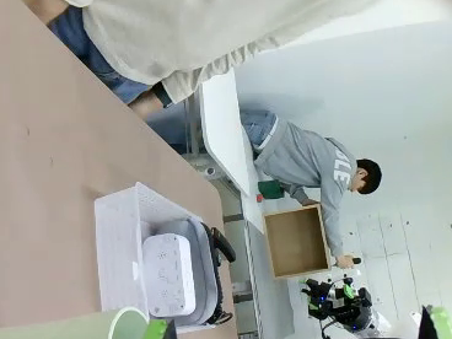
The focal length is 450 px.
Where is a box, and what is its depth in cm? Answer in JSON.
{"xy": [294, 231], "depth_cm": 238.5}
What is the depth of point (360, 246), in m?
3.502
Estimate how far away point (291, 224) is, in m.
2.397
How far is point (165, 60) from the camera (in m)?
0.791
